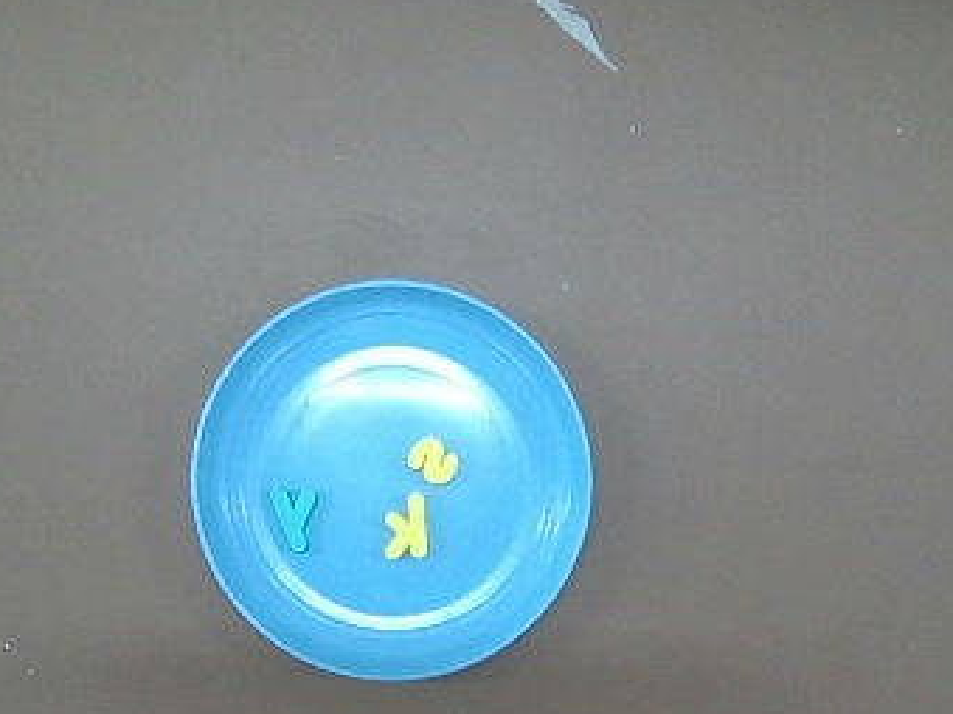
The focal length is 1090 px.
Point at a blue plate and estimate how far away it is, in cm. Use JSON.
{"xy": [389, 445], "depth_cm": 55.3}
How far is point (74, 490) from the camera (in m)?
0.56
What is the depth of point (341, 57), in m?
0.55
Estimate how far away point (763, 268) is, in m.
0.55
